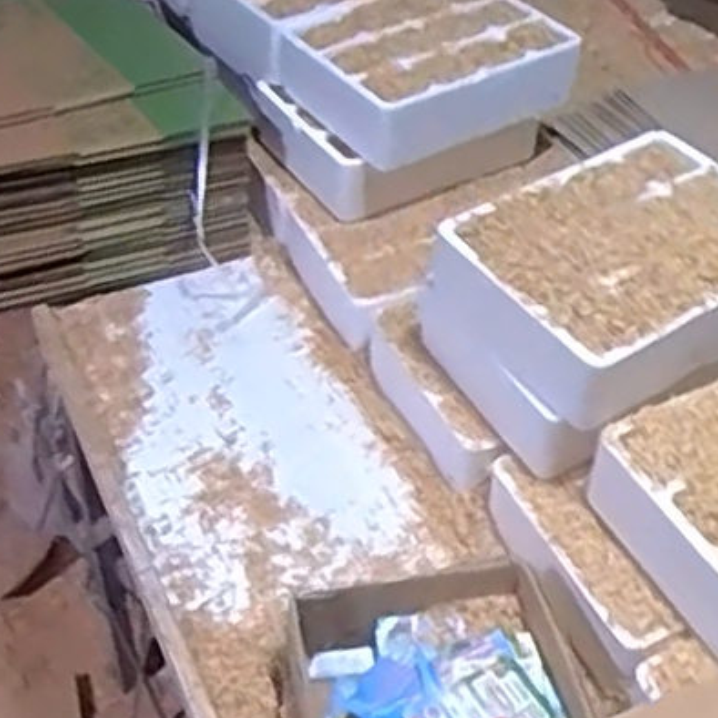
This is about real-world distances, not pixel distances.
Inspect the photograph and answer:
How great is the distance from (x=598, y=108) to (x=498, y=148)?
16.3 cm

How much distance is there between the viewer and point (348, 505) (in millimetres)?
904

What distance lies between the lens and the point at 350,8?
43.34 inches

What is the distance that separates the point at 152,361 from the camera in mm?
1026

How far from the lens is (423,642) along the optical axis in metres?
0.77

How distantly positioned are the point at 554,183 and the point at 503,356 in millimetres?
155

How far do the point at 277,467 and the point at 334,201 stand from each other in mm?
290

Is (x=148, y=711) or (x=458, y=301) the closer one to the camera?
(x=458, y=301)

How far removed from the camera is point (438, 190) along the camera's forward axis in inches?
42.86

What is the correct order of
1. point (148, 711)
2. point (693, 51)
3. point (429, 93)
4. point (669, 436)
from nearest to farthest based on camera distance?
point (669, 436) < point (429, 93) < point (693, 51) < point (148, 711)

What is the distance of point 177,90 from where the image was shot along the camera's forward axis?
108.5 centimetres

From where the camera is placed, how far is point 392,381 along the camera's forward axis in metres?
0.95

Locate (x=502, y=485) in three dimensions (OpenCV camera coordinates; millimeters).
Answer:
(111, 98, 856)

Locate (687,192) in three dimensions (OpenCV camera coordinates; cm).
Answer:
(26.1, -13.2, 86.5)

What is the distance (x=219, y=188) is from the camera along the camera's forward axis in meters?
1.08

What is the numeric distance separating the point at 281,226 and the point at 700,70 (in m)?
0.55

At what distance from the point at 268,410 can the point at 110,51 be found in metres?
0.44

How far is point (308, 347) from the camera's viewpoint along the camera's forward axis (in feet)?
3.40

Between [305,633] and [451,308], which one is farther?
[451,308]

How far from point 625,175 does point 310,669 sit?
1.487 ft

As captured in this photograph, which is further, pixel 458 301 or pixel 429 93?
pixel 429 93

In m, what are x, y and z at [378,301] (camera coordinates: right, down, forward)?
(0.017, -0.052, 0.982)

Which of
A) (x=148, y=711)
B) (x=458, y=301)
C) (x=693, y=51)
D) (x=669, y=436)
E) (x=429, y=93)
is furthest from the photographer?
(x=148, y=711)
